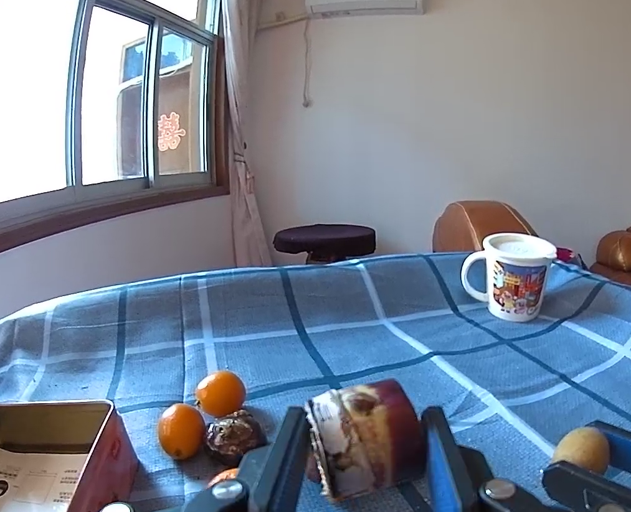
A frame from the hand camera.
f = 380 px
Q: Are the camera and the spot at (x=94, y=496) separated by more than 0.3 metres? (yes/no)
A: no
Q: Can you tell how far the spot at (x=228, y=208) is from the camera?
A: Maybe 247.5 centimetres.
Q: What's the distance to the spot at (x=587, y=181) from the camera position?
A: Somewhere near 213.3 centimetres.
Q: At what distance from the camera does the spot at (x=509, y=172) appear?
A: That's 227.5 centimetres.
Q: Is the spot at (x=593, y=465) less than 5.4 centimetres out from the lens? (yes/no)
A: no
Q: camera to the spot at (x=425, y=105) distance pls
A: It's 232.9 centimetres away.
